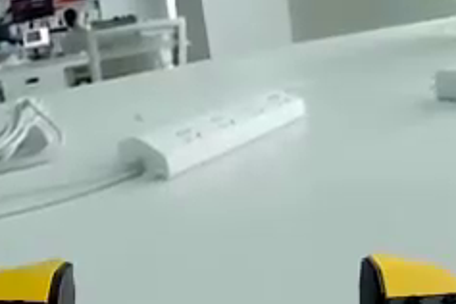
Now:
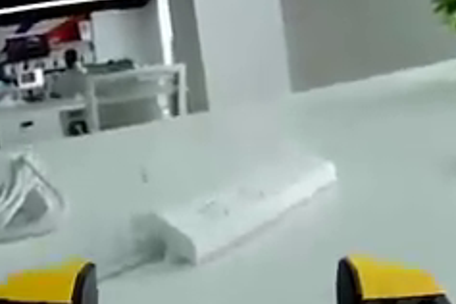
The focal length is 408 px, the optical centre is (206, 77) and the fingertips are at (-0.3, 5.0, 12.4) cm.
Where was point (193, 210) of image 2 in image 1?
[170, 133]
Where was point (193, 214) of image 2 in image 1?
[169, 137]
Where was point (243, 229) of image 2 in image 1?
[214, 151]
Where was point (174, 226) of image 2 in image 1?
[152, 147]
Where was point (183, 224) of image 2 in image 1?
[160, 145]
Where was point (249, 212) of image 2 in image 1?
[219, 137]
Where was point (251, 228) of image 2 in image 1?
[221, 150]
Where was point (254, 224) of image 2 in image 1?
[225, 146]
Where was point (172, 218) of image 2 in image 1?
[150, 140]
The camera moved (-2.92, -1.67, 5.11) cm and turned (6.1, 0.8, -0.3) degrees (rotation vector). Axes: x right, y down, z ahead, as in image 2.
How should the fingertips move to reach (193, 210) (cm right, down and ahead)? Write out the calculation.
Same point in image 1: (170, 133)
Lens distortion: too large to triangulate
Depth ~ 32.5 cm
Right of the camera ~ -1.1 cm
Down from the camera ~ 11.0 cm
Offset = (right, down, depth) - fingertips = (-1.1, 11.0, 32.5) - (-0.3, 5.0, 12.4) = (-0.8, 6.0, 20.1) cm
Would closing now pinch that exact spot? no
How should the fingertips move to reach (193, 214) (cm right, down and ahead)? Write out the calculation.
Same point in image 1: (169, 137)
Lens distortion: too large to triangulate
Depth ~ 31.8 cm
Right of the camera ~ -1.1 cm
Down from the camera ~ 11.2 cm
Offset = (right, down, depth) - fingertips = (-1.1, 11.2, 31.8) - (-0.3, 5.0, 12.4) = (-0.8, 6.2, 19.4) cm
Would closing now pinch that exact spot? no
